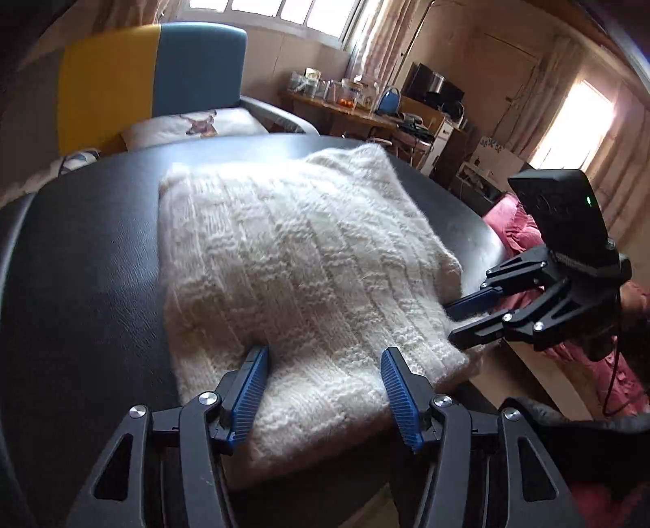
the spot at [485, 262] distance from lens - 39.6 centimeters
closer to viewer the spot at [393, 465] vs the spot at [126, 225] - the spot at [393, 465]
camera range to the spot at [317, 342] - 12.7 centimeters
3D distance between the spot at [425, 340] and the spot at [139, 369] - 19.2 centimeters
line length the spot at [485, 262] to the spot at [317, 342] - 41.2 centimeters
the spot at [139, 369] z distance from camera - 13.0 centimeters
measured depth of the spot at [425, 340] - 14.2 centimeters
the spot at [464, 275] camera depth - 33.8 centimeters
